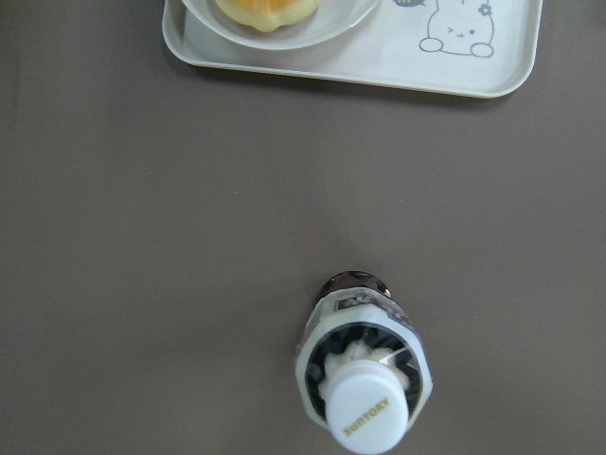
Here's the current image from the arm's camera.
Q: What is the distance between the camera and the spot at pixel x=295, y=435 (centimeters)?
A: 36.9 cm.
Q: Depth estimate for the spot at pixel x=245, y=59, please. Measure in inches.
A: 14.8 in.
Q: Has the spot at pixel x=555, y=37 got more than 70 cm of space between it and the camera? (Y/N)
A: N.
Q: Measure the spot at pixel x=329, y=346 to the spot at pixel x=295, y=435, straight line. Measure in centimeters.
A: 21.2 cm.
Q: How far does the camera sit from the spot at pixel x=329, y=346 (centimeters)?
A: 19.7 cm.
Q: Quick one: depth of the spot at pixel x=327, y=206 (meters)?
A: 0.369 m.
